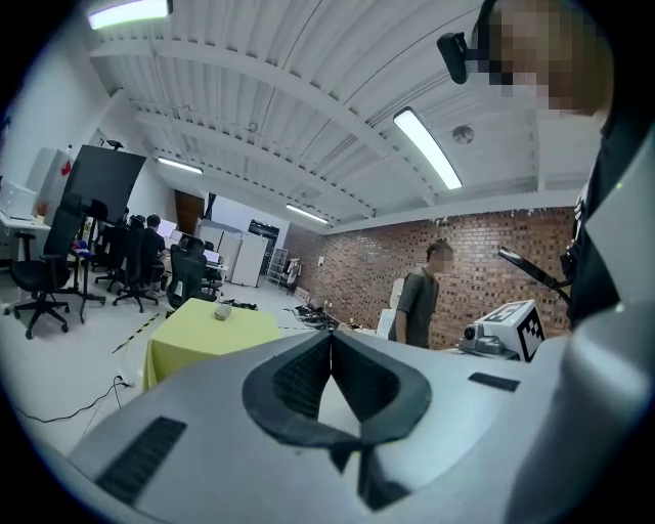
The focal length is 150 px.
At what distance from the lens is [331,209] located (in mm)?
4211

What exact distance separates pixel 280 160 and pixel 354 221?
2430mm

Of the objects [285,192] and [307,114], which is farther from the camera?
[285,192]

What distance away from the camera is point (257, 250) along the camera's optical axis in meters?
5.066

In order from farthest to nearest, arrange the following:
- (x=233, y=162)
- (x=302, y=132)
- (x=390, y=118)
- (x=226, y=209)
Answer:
(x=226, y=209)
(x=233, y=162)
(x=302, y=132)
(x=390, y=118)

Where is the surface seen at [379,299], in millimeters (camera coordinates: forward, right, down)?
(2789, 974, 793)

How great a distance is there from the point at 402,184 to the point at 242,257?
195.89 inches

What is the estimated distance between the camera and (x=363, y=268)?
3.361 m

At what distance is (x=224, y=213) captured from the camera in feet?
16.231

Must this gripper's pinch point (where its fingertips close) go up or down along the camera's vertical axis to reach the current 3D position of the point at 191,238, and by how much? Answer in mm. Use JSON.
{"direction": "up", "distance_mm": 246}

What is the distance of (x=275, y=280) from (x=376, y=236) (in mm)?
4492

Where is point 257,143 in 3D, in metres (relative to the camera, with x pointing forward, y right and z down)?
(2.143, -1.185, -1.925)

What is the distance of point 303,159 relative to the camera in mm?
2387

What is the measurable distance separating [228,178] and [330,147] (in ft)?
9.576

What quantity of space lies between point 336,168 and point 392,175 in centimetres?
94.9

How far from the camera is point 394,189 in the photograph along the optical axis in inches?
101.91

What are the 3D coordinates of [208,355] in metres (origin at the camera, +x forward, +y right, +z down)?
(0.448, -0.458, 0.378)

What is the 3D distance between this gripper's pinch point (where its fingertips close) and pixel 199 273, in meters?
1.876

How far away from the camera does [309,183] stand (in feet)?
9.210

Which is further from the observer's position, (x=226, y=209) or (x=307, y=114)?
(x=226, y=209)

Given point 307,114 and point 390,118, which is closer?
point 390,118

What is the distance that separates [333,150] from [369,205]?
1.679 m

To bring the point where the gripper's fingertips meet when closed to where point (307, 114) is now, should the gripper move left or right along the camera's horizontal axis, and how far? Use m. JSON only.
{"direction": "left", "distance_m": 0.252}

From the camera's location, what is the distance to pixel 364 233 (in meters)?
3.667

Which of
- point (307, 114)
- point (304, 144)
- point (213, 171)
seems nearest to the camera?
point (307, 114)

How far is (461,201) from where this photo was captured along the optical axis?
6.170 ft

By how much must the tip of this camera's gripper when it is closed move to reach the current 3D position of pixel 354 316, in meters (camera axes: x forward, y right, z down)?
(3.074, 0.574, 1.227)
